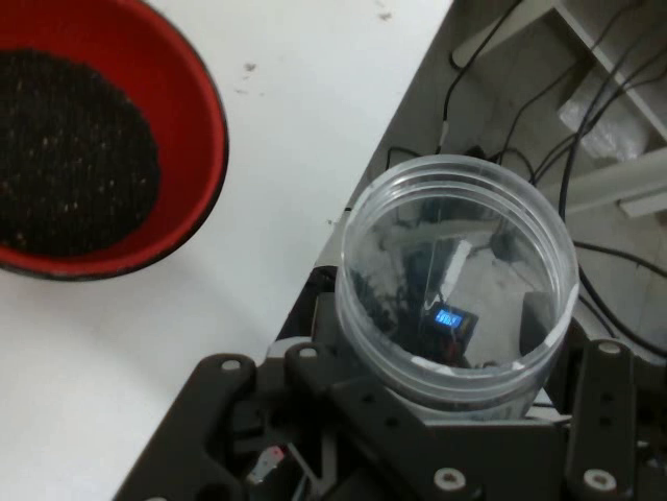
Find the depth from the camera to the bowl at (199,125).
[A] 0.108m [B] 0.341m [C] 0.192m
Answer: B
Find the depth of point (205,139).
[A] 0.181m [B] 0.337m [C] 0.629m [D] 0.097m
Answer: B
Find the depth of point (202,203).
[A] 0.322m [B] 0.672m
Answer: A
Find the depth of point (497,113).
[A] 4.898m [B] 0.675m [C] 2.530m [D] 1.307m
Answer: D
